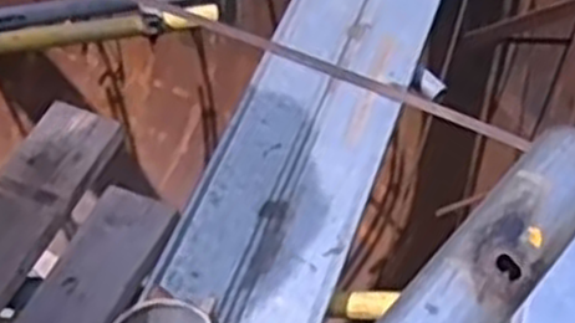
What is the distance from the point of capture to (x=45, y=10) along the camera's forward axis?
6.568 ft

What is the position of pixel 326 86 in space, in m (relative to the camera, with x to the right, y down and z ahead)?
(0.076, -0.144, 1.828)

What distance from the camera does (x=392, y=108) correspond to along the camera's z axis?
180.7 centimetres

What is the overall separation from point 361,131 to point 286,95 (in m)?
0.158

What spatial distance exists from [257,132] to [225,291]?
0.327m

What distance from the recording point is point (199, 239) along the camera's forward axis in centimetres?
161.6

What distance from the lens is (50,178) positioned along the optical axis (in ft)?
5.400

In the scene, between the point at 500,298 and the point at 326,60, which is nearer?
the point at 500,298

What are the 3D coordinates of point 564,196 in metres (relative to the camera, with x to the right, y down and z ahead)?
(0.140, 0.018, 0.482)

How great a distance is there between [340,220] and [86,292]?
431 millimetres

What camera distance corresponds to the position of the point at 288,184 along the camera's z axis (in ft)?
5.585

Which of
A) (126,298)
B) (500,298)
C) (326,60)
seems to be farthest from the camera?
(326,60)

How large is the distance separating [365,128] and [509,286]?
4.397ft

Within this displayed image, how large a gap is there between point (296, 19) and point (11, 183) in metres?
0.656

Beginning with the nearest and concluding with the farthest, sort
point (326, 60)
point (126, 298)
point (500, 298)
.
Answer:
point (500, 298), point (126, 298), point (326, 60)

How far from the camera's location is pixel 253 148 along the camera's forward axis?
173.5cm

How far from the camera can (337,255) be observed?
1.605 meters

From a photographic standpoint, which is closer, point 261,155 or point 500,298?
point 500,298

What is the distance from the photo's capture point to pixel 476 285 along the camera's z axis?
453mm

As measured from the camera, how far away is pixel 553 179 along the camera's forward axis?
19.11 inches

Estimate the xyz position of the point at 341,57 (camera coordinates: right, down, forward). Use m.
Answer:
(0.107, -0.205, 1.877)

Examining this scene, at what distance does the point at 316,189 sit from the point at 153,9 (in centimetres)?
59.5
